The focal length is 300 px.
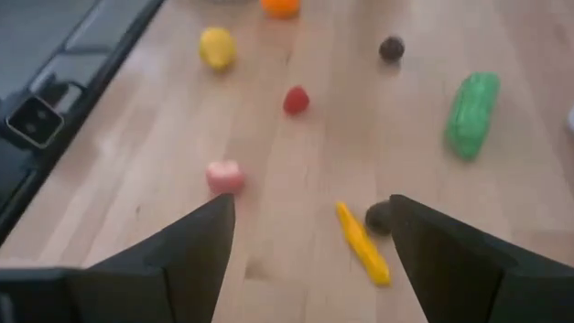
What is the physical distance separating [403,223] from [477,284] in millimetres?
33

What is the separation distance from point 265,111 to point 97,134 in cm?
18.9

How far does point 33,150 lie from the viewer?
11.98 inches

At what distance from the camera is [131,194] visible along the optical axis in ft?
0.906

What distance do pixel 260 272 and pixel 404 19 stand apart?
332 mm

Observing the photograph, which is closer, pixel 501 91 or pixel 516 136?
pixel 516 136

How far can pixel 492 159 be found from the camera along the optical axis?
24.2cm

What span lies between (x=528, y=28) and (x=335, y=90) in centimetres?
22.1

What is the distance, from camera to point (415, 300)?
0.196 meters

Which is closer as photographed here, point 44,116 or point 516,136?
point 516,136

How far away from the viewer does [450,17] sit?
0.347 meters

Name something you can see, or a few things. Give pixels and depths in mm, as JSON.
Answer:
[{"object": "dark ball", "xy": [378, 216], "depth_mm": 212}]

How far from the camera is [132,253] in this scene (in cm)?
6.2

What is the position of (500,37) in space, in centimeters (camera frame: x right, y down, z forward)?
(23.0, -13.3, 31.6)

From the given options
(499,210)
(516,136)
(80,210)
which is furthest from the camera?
(80,210)

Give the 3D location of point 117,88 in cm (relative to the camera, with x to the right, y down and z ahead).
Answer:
(-21.2, -9.2, 37.0)

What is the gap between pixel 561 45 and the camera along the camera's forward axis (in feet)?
0.976

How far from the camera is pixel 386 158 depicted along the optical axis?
25.8cm
